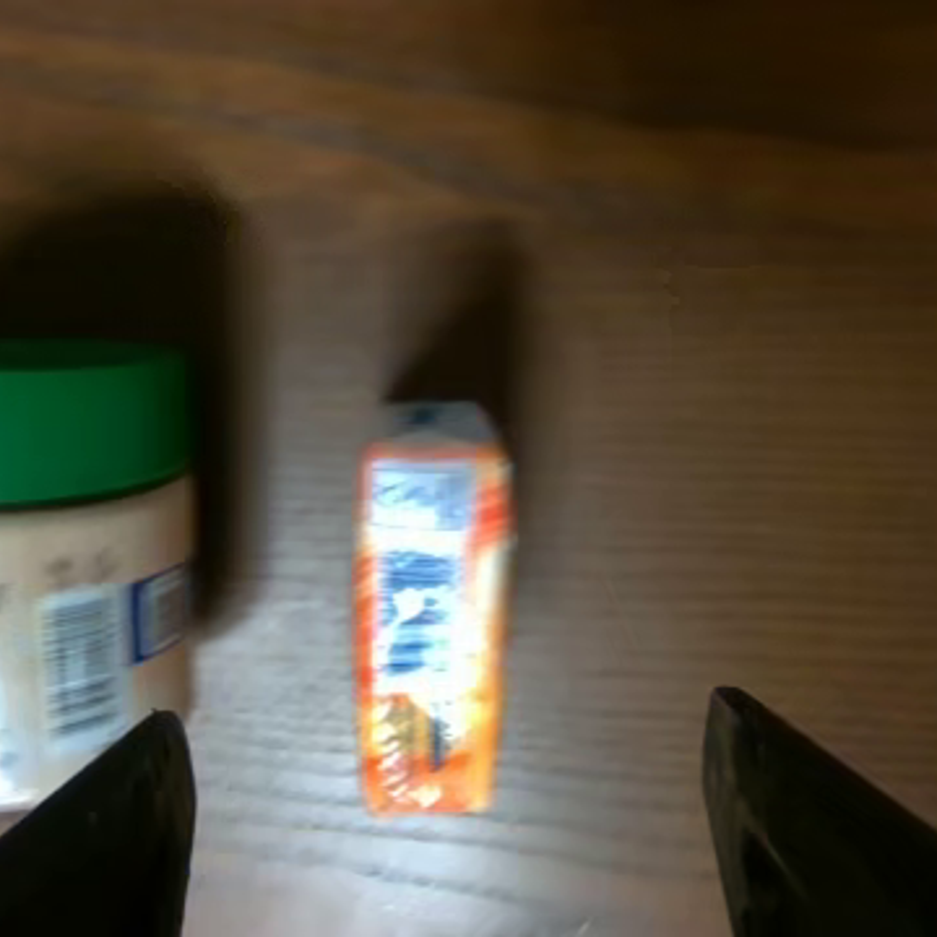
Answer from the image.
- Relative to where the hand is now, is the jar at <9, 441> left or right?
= left
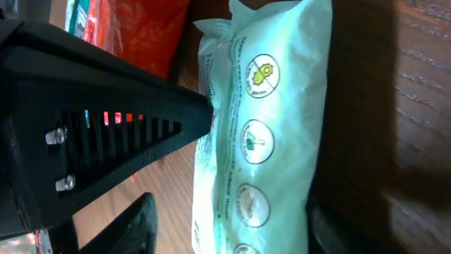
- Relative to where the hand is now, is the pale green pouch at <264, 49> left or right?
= right
